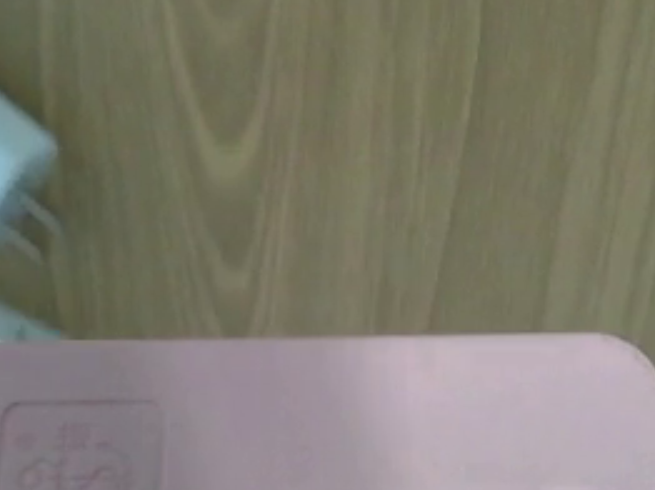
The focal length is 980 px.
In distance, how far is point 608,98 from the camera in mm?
228

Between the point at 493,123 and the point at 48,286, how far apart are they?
0.483ft

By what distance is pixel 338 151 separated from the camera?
254 millimetres

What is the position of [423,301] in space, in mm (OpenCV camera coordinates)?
(26, 15, 265)

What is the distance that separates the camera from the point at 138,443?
7.5cm

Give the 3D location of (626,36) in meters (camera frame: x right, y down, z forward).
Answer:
(0.065, -0.045, 0.222)

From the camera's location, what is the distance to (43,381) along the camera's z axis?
77mm

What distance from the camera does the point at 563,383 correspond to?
3.05 inches

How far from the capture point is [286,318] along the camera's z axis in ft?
0.923

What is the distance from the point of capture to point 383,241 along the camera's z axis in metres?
0.261

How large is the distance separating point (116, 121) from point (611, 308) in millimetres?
140

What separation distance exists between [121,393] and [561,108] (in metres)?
0.176

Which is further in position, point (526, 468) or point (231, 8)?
point (231, 8)

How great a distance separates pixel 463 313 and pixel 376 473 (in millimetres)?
192

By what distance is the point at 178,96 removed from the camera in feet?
0.855

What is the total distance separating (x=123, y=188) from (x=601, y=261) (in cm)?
13.1

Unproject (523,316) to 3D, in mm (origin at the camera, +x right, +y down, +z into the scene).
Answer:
(51, 19, 258)

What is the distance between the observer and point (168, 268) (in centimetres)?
28.6

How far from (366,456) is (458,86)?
174 millimetres

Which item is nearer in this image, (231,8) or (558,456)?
(558,456)
